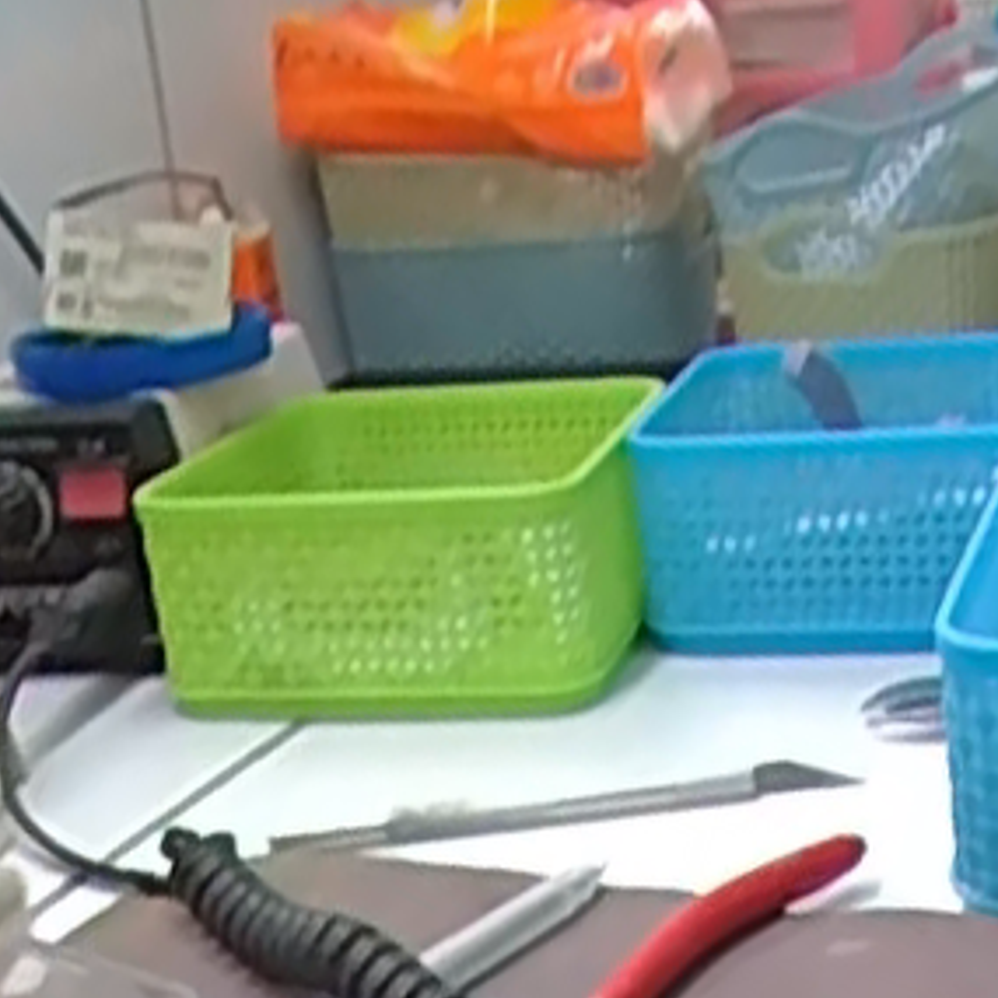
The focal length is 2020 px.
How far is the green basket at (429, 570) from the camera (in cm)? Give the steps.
Edge pixels: (146, 563), (641, 544)
Actual size ≈ 14.8 cm
Size in the image = √((641 − 146)² + (563 − 544)²) = 495 px
Distance = focal length × actual size ÷ size in the image = 2020 × 14.8 ÷ 495 = 60.4 cm
